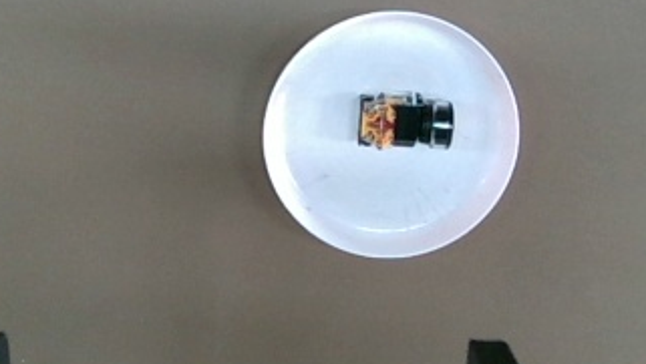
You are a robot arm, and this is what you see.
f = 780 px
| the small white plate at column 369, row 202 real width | 19 cm |
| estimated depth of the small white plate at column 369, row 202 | 59 cm |
